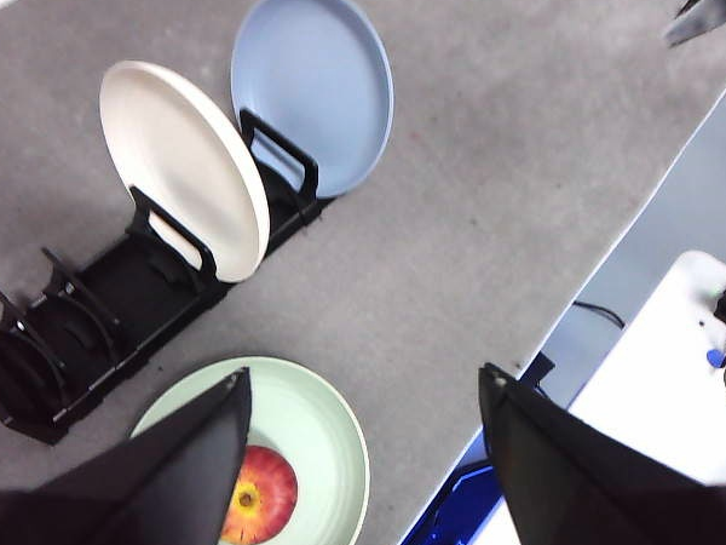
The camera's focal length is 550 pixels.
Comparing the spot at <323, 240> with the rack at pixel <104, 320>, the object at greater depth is the spot at <323, 240>.
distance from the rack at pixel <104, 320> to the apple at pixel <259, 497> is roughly 0.19 metres
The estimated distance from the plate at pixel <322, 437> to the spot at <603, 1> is 0.69 metres.
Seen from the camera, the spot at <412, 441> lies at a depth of 0.48 metres.
